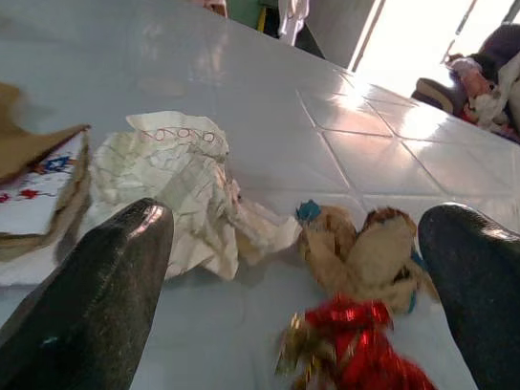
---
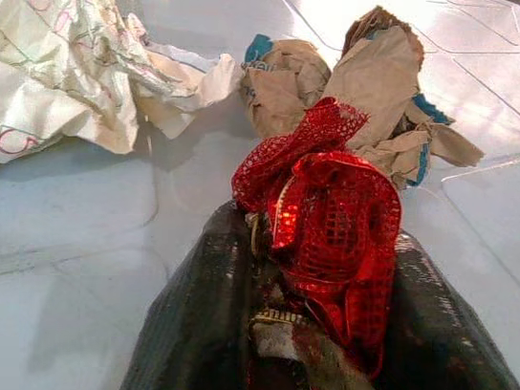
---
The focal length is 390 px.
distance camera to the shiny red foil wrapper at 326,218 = 7.2 cm
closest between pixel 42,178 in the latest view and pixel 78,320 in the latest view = pixel 78,320 in the latest view
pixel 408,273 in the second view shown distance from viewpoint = 7.1 cm
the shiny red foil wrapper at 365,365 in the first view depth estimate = 13.8 cm
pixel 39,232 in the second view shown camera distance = 10.6 cm
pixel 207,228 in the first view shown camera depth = 20.2 cm
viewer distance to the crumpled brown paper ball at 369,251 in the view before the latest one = 20.1 cm
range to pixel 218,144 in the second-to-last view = 24.2 cm
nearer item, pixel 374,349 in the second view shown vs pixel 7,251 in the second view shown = pixel 374,349 in the second view shown
